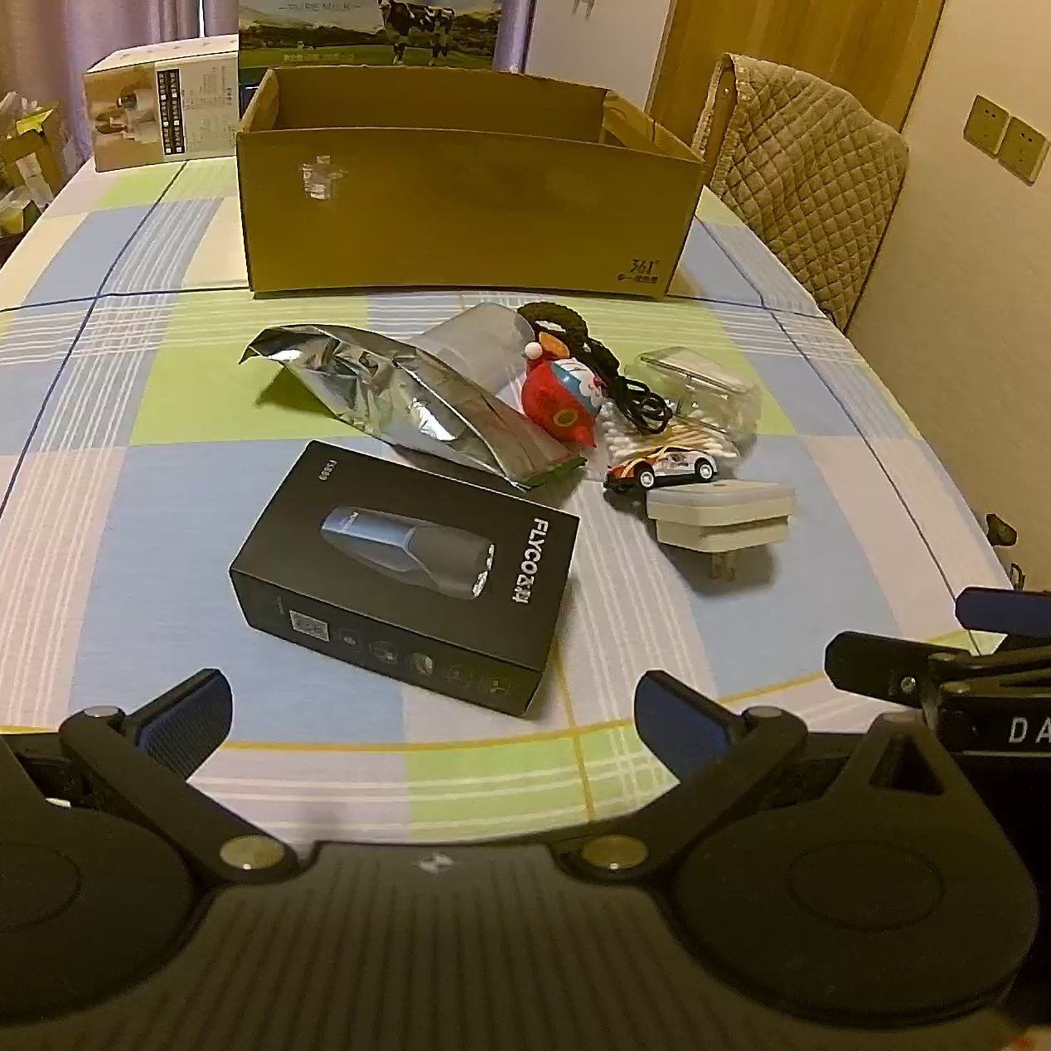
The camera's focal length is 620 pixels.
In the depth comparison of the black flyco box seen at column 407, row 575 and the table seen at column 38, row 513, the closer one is the black flyco box.
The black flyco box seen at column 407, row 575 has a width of 3.4in.
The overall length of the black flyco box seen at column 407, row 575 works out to 4.9in.
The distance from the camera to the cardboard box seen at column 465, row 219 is 15.5in.
